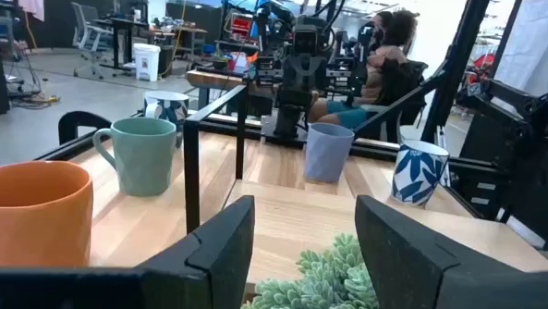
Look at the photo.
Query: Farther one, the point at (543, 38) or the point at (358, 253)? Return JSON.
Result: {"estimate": "point at (543, 38)"}
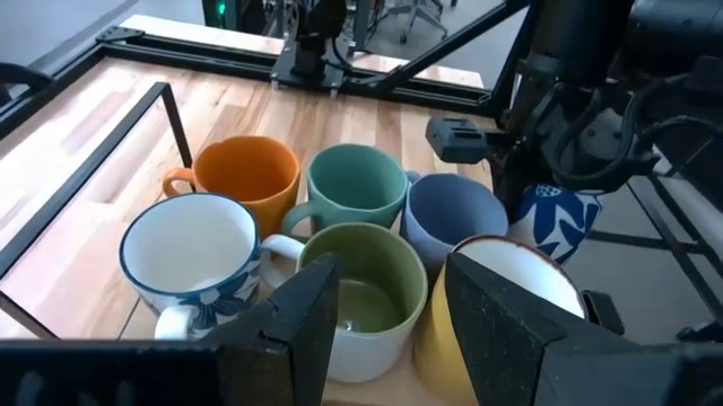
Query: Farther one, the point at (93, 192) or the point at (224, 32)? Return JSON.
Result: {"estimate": "point at (224, 32)"}
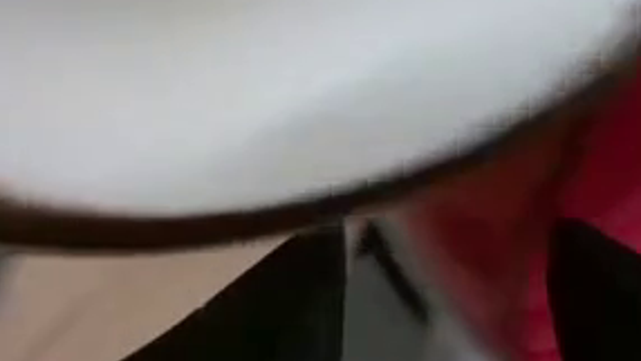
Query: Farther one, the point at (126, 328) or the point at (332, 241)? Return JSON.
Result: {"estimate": "point at (126, 328)"}
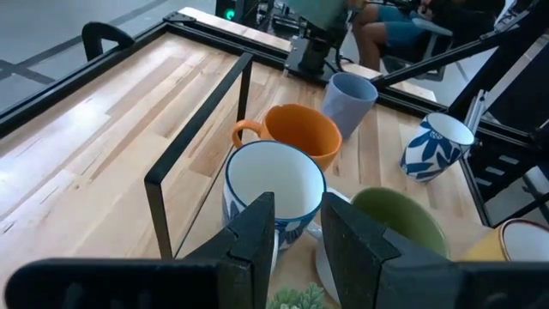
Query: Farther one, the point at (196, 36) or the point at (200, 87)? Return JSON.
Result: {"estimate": "point at (196, 36)"}
